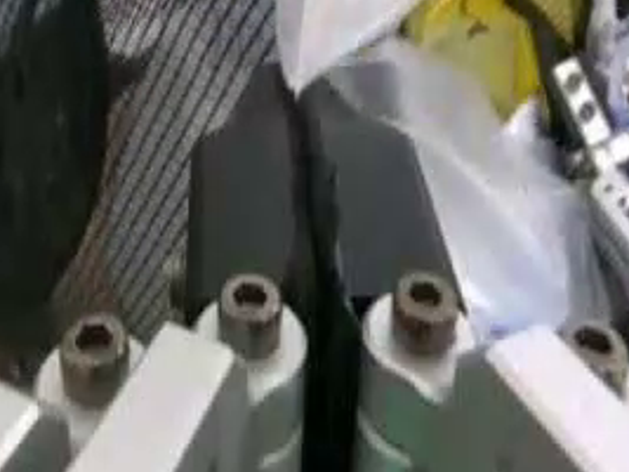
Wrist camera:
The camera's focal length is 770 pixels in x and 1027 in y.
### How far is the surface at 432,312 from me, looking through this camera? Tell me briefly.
Maybe 8.8cm.

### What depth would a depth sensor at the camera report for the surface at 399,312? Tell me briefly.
Roughly 8.8cm from the viewpoint.

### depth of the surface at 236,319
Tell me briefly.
Roughly 8.7cm.

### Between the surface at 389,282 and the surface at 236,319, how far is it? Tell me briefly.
About 2.0cm apart.

